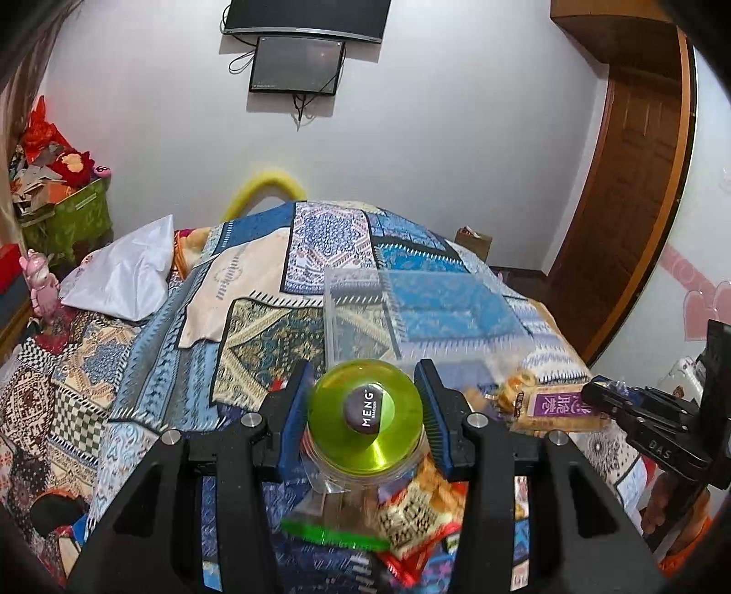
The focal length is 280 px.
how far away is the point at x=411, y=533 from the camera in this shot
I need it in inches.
About 5.9 inches.
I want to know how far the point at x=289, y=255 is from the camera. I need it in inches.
About 19.0 inches.
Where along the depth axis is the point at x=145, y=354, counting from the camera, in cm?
About 30.2 centimeters.
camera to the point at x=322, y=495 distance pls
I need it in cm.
About 16.2 centimeters.
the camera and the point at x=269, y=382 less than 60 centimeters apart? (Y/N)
Y.
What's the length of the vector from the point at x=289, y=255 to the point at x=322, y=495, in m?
About 0.398 meters.
